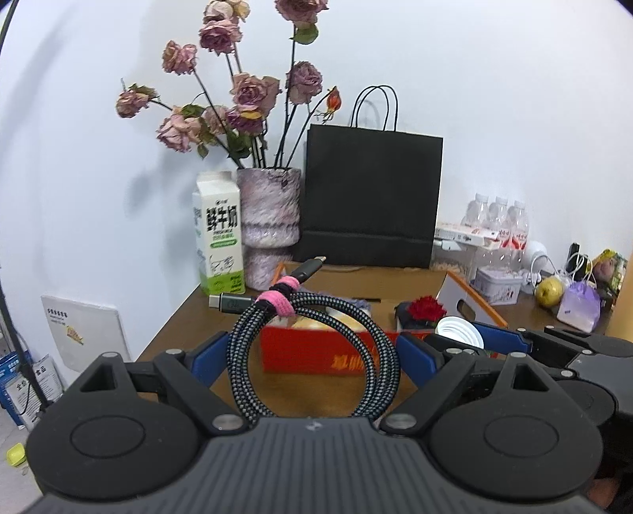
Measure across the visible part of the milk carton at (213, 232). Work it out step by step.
True size ≈ 8.4 cm
Edge pixels: (195, 234), (241, 231)
Size in the image = √((241 - 195)² + (234 - 231)²) = 46 px
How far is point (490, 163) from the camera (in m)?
0.59
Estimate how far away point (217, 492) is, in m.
0.04
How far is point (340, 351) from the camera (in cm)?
33.4
